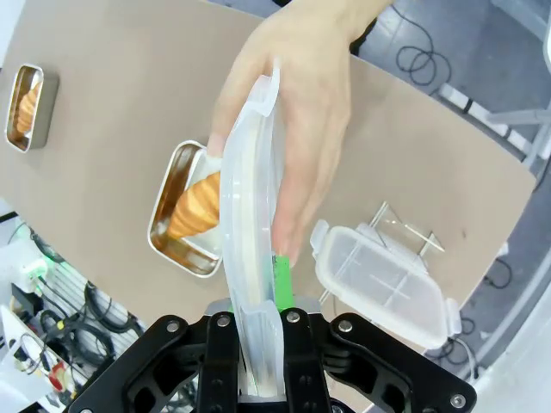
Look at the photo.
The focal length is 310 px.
[INFO] farther target (the surface at (337, 273), the surface at (139, 44)): the surface at (139, 44)
[INFO] the surface at (291, 61) depth (from camera): 19.0 cm
[INFO] camera depth of the surface at (73, 127): 56.4 cm
[INFO] the surface at (139, 44) distance from the surface at (172, 207): 32.2 cm
[INFO] the surface at (172, 207) distance from lens: 51.3 cm
[INFO] the surface at (189, 224) camera range: 48.3 cm
[INFO] the surface at (201, 231) camera depth: 49.0 cm
